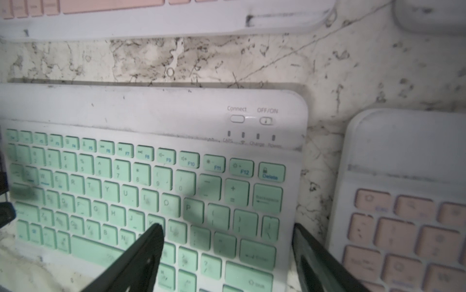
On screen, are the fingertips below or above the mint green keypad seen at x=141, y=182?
below
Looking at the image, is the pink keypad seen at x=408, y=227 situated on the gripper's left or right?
right
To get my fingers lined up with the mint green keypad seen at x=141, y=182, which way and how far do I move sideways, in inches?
left: 2.4 in
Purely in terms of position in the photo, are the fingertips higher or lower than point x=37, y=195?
lower
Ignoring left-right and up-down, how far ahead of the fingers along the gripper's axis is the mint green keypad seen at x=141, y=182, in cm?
approx. 2.6 cm
